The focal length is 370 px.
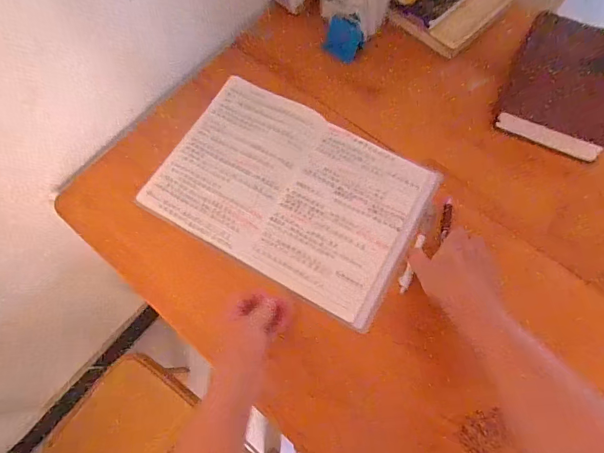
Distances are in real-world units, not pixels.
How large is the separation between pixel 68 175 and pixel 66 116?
0.086m

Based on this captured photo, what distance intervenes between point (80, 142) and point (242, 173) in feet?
0.800

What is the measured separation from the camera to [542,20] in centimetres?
59.7

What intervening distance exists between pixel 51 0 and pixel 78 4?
32 mm

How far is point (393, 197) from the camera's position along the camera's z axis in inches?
20.87

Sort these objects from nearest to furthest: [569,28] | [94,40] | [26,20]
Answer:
1. [26,20]
2. [94,40]
3. [569,28]

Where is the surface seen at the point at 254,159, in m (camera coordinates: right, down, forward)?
(-0.070, -0.099, 0.547)

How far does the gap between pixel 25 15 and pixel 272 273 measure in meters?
0.435

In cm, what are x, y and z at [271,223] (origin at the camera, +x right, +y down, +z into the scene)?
(-4.2, -0.4, 51.8)

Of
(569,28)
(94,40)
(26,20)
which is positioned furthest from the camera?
(569,28)

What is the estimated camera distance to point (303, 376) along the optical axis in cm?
46.7

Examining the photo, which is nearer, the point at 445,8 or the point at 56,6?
the point at 56,6

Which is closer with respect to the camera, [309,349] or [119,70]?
[309,349]

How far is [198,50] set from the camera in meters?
0.616

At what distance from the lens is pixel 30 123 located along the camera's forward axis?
48.7 centimetres

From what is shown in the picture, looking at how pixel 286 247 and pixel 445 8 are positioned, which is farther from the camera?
pixel 445 8

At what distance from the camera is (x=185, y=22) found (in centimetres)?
58.8

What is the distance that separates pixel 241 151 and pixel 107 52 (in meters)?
0.237

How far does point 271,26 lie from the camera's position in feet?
2.084

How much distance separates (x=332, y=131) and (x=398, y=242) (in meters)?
0.198

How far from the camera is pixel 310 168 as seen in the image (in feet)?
1.781

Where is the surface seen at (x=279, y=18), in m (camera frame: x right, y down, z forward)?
(-0.039, -0.355, 0.631)

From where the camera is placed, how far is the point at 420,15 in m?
0.602
